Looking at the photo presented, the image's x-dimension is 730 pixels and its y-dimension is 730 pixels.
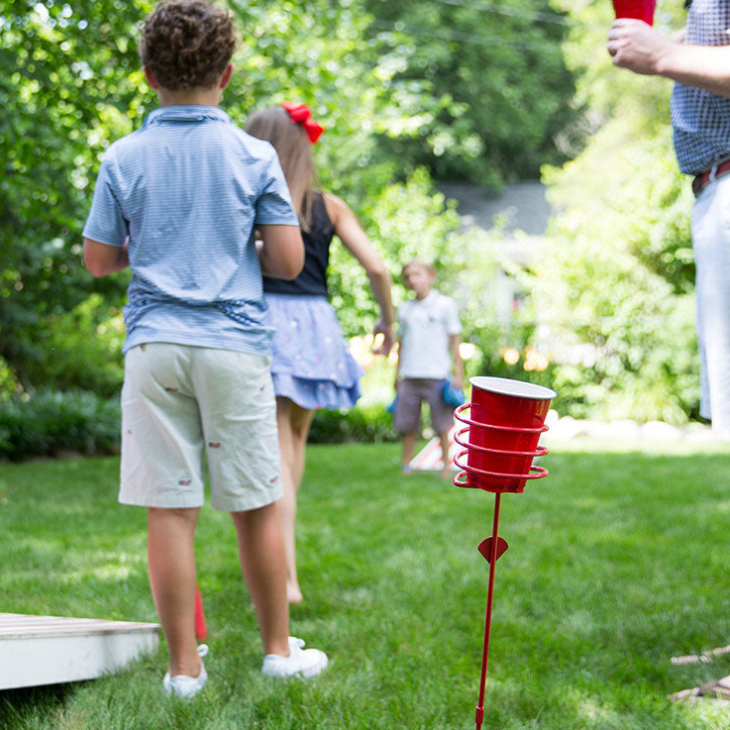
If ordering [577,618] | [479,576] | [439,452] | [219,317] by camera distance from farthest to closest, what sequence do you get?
[439,452], [479,576], [577,618], [219,317]

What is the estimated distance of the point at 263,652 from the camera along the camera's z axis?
2878 mm

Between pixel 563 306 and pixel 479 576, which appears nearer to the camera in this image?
pixel 479 576

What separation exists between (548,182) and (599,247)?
8.86 metres

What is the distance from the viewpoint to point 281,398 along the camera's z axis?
3.55 m

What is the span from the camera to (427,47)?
80.8 feet

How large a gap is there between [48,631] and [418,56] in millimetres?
23016

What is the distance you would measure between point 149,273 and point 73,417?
738 centimetres

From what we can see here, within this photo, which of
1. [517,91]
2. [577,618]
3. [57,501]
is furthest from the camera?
[517,91]

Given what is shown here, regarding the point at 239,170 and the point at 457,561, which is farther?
the point at 457,561

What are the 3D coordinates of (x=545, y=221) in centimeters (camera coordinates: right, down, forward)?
(448, -358, 2561)

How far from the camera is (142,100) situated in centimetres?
700

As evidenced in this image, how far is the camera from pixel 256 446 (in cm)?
267

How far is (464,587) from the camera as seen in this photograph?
3.69 meters

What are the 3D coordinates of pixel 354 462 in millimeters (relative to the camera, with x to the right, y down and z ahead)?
(-96, 835, 8864)

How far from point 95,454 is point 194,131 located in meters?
7.67

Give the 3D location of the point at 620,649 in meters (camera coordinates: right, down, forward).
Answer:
(0.73, 0.81, 2.98)

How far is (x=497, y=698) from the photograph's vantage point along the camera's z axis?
2.50m

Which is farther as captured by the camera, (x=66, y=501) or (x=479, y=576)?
(x=66, y=501)

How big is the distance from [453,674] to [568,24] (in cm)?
2636

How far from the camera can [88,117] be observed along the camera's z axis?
683cm

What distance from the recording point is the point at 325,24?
9282 millimetres

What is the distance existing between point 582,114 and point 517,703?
29.6 meters
